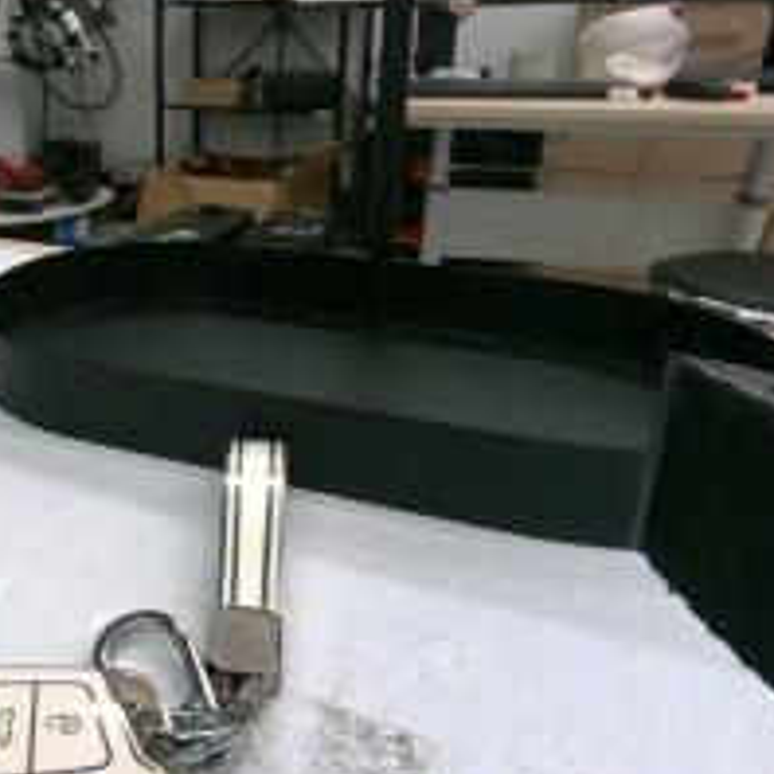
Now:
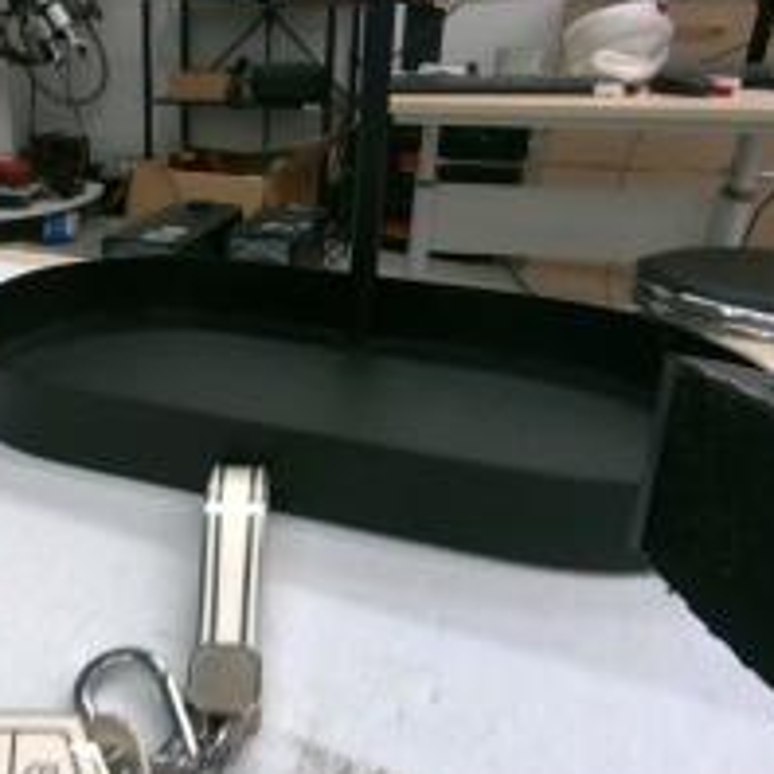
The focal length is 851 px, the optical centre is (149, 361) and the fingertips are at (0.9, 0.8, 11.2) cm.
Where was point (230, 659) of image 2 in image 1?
[252, 619]
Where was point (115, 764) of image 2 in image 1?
[137, 717]
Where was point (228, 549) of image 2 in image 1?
[248, 518]
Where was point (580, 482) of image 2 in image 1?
[601, 451]
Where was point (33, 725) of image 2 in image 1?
[54, 678]
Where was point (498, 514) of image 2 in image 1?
[519, 485]
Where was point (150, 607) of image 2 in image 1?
[169, 575]
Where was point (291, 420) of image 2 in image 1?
[310, 394]
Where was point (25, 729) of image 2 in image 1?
[46, 681]
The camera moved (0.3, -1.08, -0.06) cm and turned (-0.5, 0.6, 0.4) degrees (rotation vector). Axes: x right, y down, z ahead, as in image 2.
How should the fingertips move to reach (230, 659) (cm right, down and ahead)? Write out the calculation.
Match in image 1: (252, 619)
Lens distortion: small
With the camera's turn undone = (252, 619) rotated by (0.5, -0.6, -0.4) degrees = (244, 610)
Parallax in y = 610 - 659 = -49 px
Pixels from centre = 610 - 361 = 249 px
Depth = (focal length * move down - pixels from centre * move ahead) / parallax = (851 * (-1.08) - 249 * (-0.06)) / (-49) = (-919.08 - (-14.94)) / (-49) = -904.14 / (-49) = 18.5 cm
Right of the camera = (x - centre x) * depth / focal length = (230 - 149) * 18.5 / 851 = 1.8 cm
Down from the camera = (y - centre y) * depth / focal length = (659 - 361) * 18.5 / 851 = 6.5 cm
Offset = (right, down, depth) - fingertips = (1.8, 6.5, 18.5) - (0.9, 0.8, 11.2) = (0.9, 5.7, 7.3) cm
Between the fingers? no
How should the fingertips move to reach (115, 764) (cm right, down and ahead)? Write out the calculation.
Match in image 1: (137, 717)
Lens distortion: small
With the camera's turn undone = (137, 717) rotated by (0.5, -0.6, -0.4) degrees = (131, 708)
Parallax in y = 708 - 764 = -56 px
Pixels from centre = 708 - 361 = 347 px
Depth = (focal length * move down - pixels from centre * move ahead) / parallax = (851 * (-1.08) - 347 * (-0.06)) / (-56) = (-919.08 - (-20.82)) / (-56) = -898.26 / (-56) = 16.0 cm
Right of the camera = (x - centre x) * depth / focal length = (115 - 149) * 16.0 / 851 = -0.6 cm
Down from the camera = (y - centre y) * depth / focal length = (764 - 361) * 16.0 / 851 = 7.6 cm
Offset = (right, down, depth) - fingertips = (-0.6, 7.6, 16.0) - (0.9, 0.8, 11.2) = (-1.5, 6.8, 4.8) cm
Between the fingers? no
